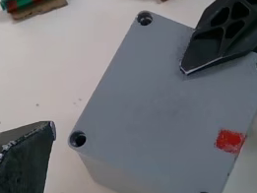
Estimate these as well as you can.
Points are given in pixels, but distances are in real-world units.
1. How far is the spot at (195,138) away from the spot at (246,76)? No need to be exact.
~4 cm
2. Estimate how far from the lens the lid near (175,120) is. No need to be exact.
~17 cm
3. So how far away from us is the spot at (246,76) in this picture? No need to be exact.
~18 cm
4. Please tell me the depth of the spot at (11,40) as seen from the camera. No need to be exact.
~29 cm
